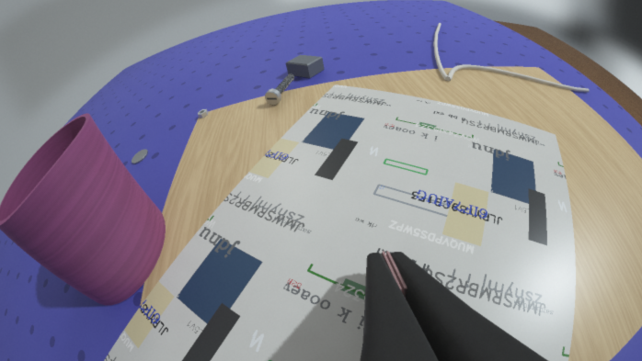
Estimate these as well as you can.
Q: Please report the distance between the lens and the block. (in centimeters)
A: 25.6
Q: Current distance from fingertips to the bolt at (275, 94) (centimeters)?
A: 17.9
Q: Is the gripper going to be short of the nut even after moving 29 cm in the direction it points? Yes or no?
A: No
